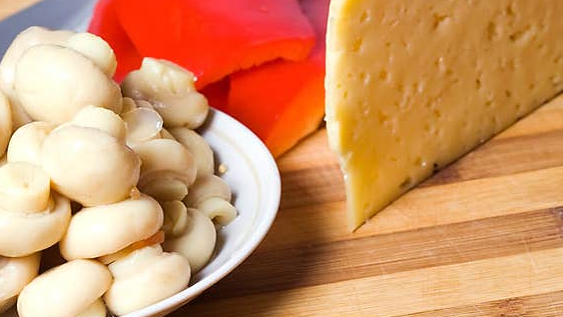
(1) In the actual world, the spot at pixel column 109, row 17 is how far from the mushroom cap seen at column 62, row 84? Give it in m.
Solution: 0.130 metres
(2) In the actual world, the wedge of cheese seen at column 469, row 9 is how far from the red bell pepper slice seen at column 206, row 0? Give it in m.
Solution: 0.085 metres
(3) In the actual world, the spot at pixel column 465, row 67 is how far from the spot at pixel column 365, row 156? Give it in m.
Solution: 0.048 metres
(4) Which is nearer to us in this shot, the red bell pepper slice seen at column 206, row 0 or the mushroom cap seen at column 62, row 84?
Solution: the mushroom cap
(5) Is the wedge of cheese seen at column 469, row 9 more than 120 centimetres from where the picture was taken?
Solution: no
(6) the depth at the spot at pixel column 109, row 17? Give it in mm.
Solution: 691 millimetres
